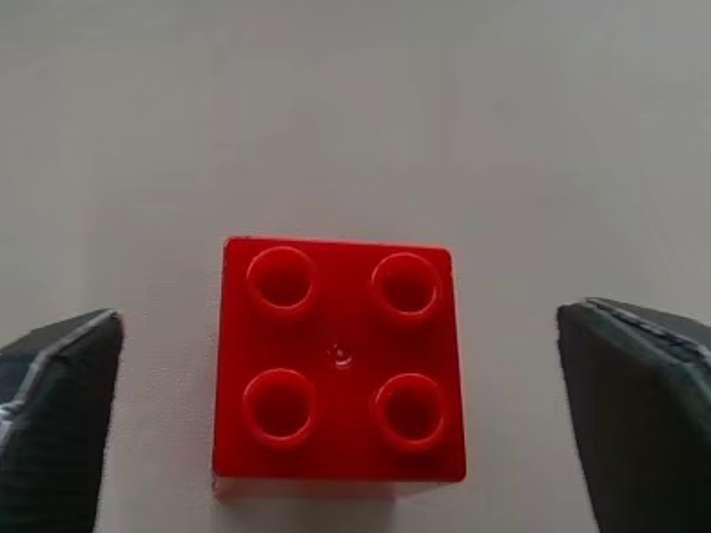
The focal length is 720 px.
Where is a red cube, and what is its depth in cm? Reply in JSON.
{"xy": [338, 381], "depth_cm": 9.7}
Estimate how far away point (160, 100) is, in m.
0.146
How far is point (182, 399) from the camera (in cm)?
12.1
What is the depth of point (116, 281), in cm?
12.8
